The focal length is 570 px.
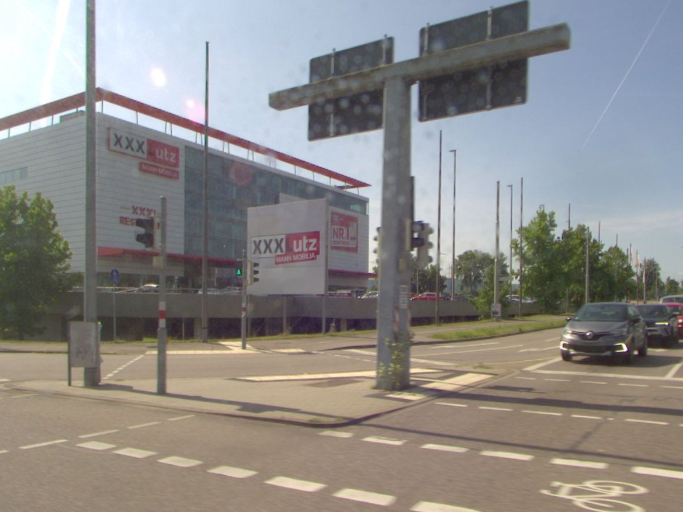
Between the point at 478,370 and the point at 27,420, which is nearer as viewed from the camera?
the point at 27,420

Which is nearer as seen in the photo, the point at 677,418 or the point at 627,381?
the point at 677,418

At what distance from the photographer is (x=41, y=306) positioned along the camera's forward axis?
3217 centimetres

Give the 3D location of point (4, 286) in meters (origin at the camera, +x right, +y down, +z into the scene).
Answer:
(-17.97, 1.59, 30.41)

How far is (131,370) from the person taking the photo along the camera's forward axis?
14.0m

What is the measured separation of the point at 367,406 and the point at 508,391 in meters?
3.37

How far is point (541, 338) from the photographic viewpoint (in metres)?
27.7

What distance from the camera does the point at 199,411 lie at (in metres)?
8.59

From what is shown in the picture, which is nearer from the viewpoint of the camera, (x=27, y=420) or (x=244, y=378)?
(x=27, y=420)

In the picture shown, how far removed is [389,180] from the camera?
11020 millimetres

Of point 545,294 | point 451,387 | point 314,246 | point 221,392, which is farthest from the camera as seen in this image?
point 545,294

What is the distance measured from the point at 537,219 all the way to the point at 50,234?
45240 millimetres

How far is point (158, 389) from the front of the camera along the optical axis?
10.7 m

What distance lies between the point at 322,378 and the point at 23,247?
24.6 m

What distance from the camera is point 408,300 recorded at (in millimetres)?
10987

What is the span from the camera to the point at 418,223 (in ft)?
36.0

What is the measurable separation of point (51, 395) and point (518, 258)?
5358 centimetres

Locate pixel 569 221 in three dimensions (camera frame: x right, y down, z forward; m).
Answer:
(24.31, -3.45, 61.79)

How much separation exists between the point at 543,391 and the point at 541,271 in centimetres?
4874

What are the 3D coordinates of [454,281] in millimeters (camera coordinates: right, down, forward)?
(9948, 2174, 50705)

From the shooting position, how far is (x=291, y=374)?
514 inches

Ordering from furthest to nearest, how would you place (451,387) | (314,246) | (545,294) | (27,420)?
(545,294), (314,246), (451,387), (27,420)

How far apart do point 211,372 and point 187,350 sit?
7.03m
